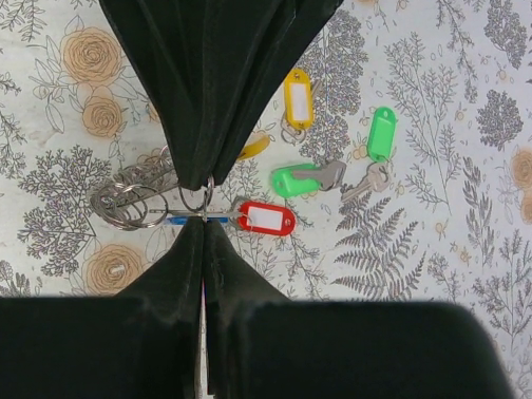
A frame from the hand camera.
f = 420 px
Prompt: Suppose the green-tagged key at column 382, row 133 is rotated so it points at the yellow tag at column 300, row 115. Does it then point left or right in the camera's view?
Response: Left.

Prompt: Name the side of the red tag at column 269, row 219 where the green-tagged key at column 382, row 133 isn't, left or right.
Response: Left.

